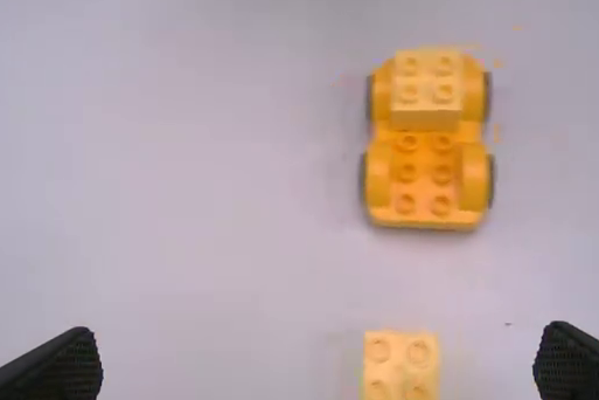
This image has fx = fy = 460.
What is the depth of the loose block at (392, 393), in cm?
18.3
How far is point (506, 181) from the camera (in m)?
0.230
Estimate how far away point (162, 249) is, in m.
0.252
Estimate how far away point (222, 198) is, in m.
0.259
